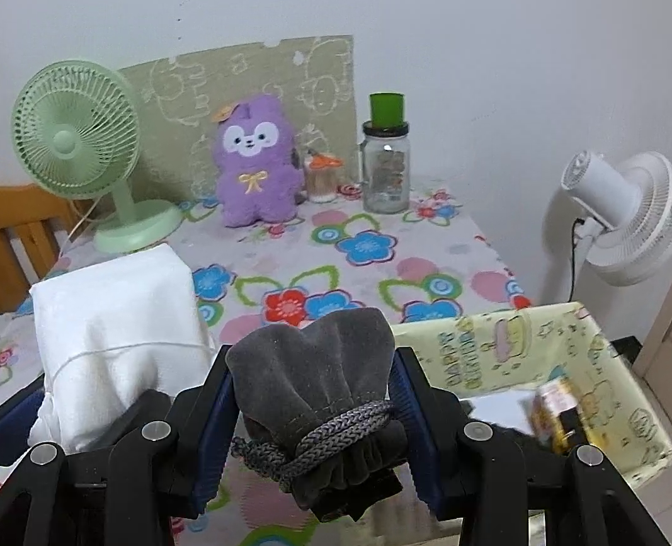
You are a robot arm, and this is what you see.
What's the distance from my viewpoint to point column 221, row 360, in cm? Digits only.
10.8
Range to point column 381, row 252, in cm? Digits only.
52.5
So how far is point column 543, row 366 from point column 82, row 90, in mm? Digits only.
610
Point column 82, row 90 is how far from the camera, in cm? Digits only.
39.2
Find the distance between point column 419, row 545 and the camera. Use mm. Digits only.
140
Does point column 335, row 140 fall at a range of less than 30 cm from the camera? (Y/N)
N
